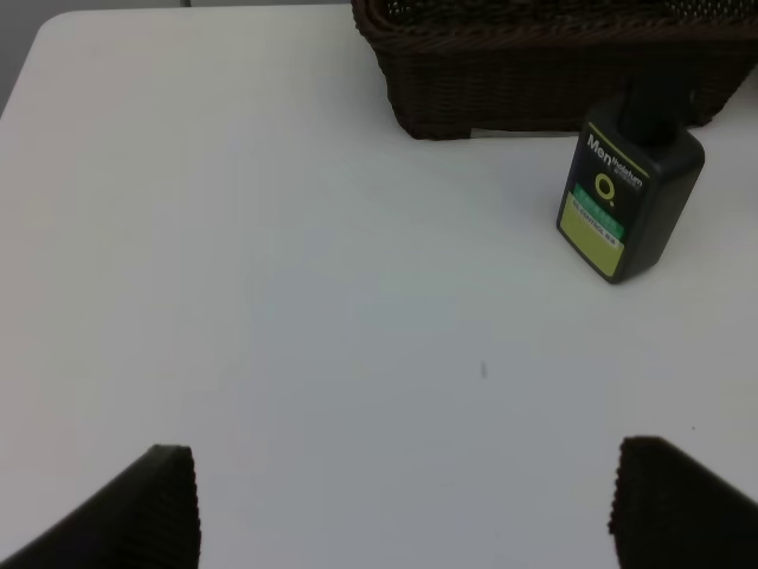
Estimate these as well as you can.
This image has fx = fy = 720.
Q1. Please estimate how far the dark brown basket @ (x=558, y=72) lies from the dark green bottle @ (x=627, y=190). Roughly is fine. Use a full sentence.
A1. Between the dark brown basket and the dark green bottle, the distance is 5 inches.

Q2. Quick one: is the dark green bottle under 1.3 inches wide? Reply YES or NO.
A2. NO

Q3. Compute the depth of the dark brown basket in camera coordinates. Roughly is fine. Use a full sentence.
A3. The camera is separated from the dark brown basket by 18 inches.

